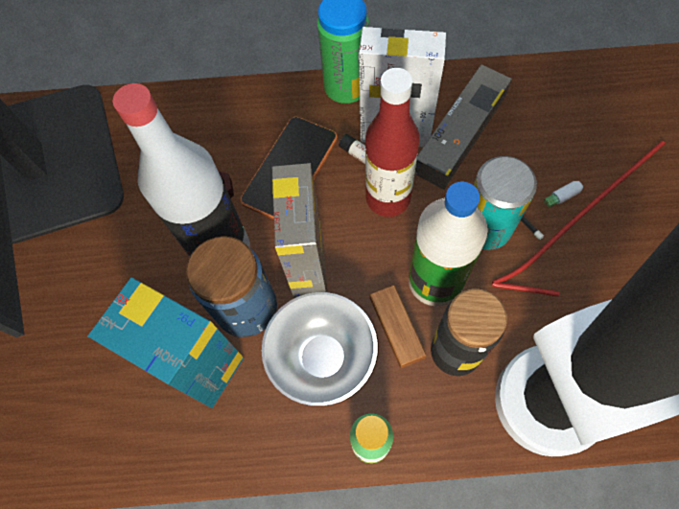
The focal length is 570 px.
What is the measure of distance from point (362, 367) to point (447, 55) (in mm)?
1409

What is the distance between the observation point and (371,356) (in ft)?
2.102

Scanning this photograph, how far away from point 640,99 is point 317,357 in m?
0.582

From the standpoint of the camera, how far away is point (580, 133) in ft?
2.579

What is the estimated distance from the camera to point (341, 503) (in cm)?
130.8

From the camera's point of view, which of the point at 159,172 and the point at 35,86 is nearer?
the point at 159,172

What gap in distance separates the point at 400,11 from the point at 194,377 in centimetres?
163.7

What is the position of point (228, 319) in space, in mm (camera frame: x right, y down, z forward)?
(-120, 71, 621)

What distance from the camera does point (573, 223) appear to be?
2.389 feet

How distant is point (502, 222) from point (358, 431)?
288 mm

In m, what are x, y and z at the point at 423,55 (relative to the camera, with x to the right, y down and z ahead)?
(0.092, -0.219, 0.630)

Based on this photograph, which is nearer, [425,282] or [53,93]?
[425,282]

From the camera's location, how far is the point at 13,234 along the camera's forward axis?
75.2cm

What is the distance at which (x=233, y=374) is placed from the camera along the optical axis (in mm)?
676

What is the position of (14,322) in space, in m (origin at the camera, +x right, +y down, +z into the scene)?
(-0.306, 0.064, 0.547)

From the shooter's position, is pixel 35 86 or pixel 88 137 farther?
pixel 35 86

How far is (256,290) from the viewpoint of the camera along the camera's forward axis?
1.951 feet

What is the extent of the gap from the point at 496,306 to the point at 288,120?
1.397 ft

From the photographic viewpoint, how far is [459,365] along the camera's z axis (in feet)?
1.996

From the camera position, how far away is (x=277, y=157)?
78.2 centimetres

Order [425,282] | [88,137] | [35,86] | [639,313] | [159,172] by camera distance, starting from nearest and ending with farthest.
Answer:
[639,313], [159,172], [425,282], [88,137], [35,86]

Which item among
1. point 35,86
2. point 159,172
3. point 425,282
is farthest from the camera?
point 35,86

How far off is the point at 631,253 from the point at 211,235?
0.517m
